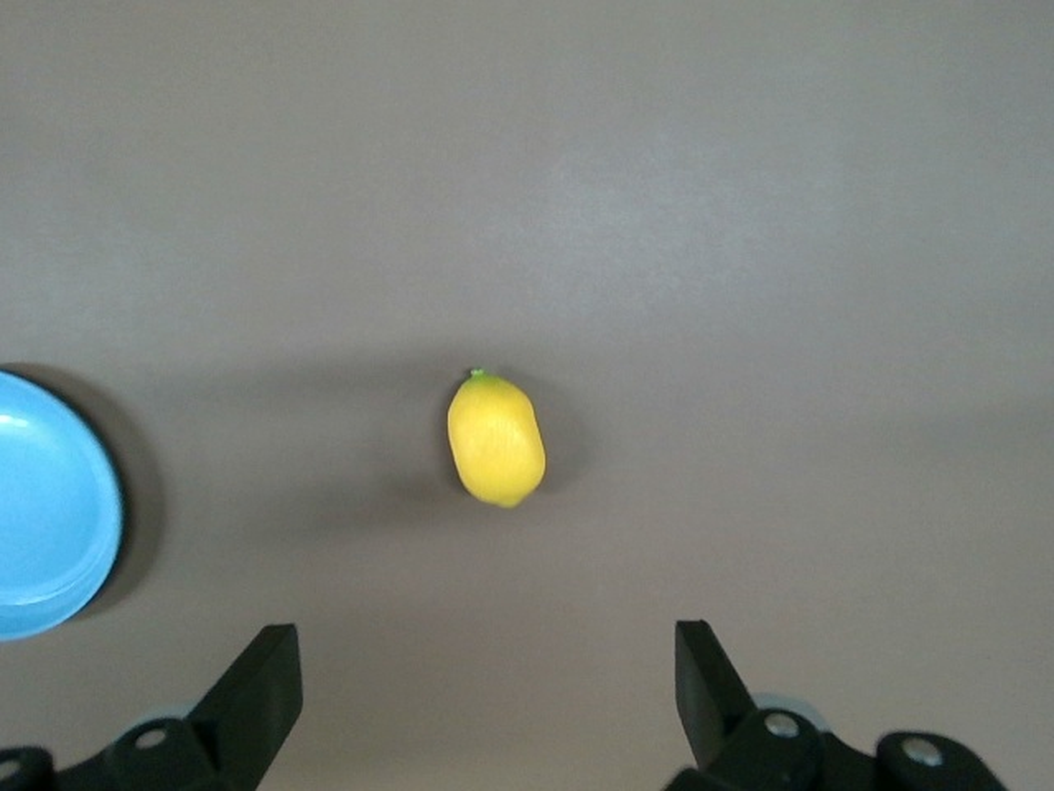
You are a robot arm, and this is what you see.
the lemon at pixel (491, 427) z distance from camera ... 0.41 metres
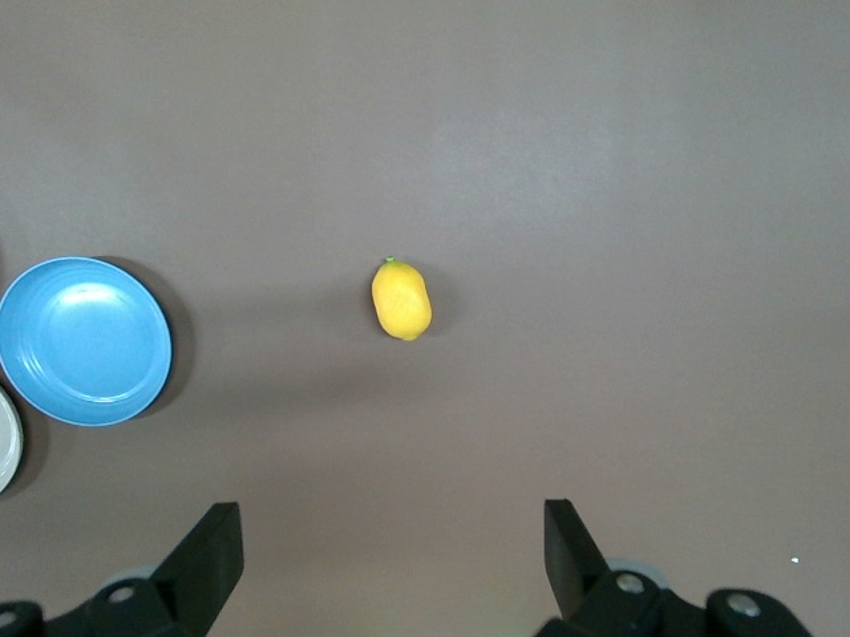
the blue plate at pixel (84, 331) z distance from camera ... 0.60 metres
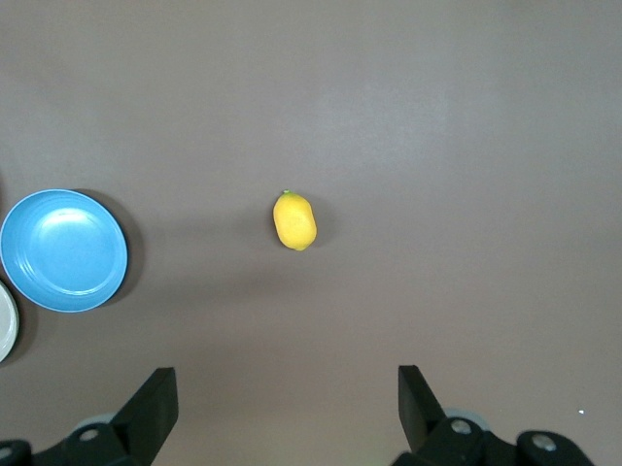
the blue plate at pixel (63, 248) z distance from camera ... 0.61 metres
